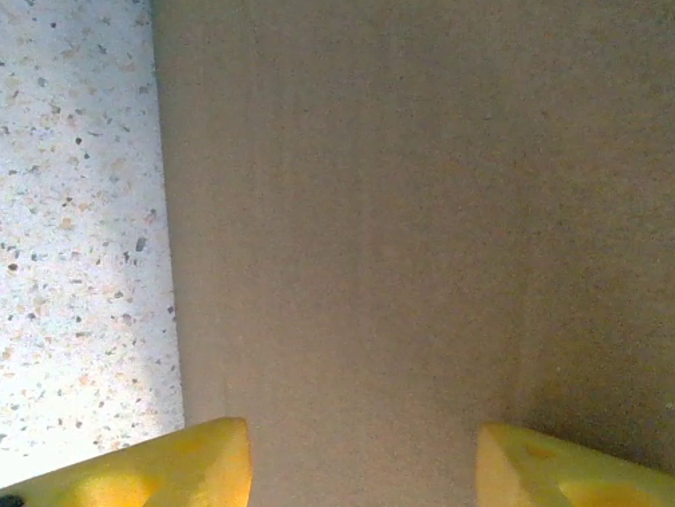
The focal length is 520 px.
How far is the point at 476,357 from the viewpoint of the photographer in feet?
0.299

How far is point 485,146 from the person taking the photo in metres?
0.084

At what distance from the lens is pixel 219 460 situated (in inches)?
3.01

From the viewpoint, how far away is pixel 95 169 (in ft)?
0.589

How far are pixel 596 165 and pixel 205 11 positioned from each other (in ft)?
0.384

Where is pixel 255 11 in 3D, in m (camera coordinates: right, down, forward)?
(-0.019, -0.058, 0.125)

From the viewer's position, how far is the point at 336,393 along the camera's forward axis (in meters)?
0.124

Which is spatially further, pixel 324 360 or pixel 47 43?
pixel 47 43

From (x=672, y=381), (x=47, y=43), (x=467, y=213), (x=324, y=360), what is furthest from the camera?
(x=47, y=43)

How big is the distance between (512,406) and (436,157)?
0.045 m

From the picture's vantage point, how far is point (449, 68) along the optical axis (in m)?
0.087

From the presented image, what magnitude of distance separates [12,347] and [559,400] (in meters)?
0.168

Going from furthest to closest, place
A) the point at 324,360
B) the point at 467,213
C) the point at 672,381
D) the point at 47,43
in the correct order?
the point at 47,43 > the point at 324,360 > the point at 467,213 > the point at 672,381

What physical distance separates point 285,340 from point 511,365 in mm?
67

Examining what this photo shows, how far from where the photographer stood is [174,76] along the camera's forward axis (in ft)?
0.572

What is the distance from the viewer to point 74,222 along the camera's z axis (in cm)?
17.8

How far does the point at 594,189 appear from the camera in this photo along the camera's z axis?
0.071m

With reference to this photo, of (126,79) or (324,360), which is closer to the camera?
(324,360)

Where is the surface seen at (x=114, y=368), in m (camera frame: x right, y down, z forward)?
(-0.083, 0.043, 0.196)

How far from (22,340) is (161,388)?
0.056m

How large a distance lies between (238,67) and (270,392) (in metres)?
0.088

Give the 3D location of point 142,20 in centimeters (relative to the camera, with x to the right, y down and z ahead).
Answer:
(-6.7, -8.0, 18.1)
